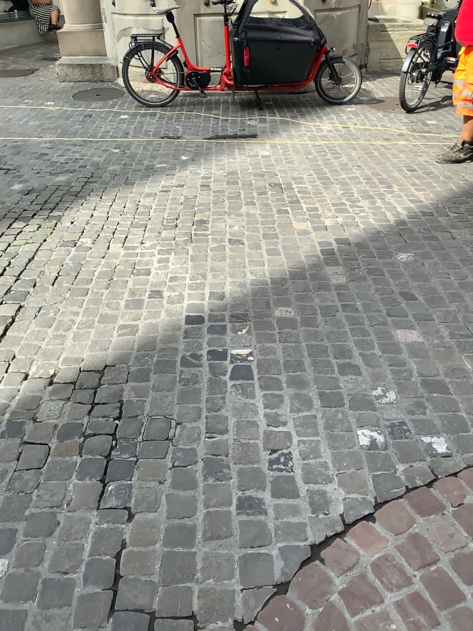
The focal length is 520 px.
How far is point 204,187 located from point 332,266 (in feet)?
4.89

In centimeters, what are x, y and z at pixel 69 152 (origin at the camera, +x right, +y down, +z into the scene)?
(-156, -146, 491)

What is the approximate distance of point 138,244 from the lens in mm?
3217

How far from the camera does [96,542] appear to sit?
156 cm

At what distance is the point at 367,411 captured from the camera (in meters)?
2.00

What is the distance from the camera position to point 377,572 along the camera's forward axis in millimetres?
1470

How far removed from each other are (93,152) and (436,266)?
3385 millimetres

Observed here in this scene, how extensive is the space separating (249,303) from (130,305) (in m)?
0.60

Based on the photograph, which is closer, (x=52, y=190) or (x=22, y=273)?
(x=22, y=273)

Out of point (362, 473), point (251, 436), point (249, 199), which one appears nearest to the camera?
point (362, 473)

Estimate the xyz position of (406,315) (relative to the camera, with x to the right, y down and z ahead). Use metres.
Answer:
(0.83, 0.03, 2.53)

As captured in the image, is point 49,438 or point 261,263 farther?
point 261,263

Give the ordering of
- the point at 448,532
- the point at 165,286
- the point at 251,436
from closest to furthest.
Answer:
1. the point at 448,532
2. the point at 251,436
3. the point at 165,286

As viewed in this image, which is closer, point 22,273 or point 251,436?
point 251,436

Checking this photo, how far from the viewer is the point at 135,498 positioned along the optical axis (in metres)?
1.69

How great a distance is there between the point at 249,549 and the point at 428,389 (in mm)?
1001

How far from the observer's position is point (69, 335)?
96.7 inches

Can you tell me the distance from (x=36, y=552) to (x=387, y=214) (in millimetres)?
2880

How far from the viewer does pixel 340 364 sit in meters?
2.23

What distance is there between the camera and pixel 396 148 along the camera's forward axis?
476 centimetres

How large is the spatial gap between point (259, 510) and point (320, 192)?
2747mm

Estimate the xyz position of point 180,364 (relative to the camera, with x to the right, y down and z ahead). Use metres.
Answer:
(-0.24, 0.24, 2.26)

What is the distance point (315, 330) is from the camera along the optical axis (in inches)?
96.0
